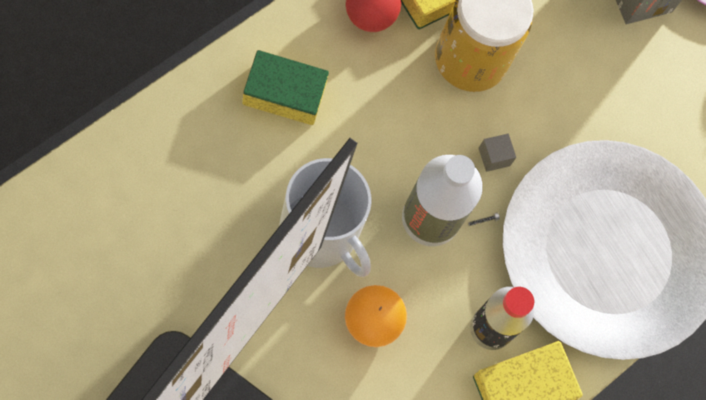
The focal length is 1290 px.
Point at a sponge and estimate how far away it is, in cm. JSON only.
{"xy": [285, 87], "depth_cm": 144.1}
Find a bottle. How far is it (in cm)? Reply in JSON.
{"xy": [503, 317], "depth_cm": 131.8}
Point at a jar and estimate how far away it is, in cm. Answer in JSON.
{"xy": [482, 42], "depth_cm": 138.8}
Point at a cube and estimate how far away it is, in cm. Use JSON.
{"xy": [497, 152], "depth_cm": 145.6}
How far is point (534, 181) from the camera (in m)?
1.463
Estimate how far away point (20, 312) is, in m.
1.367
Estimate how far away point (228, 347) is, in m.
1.156
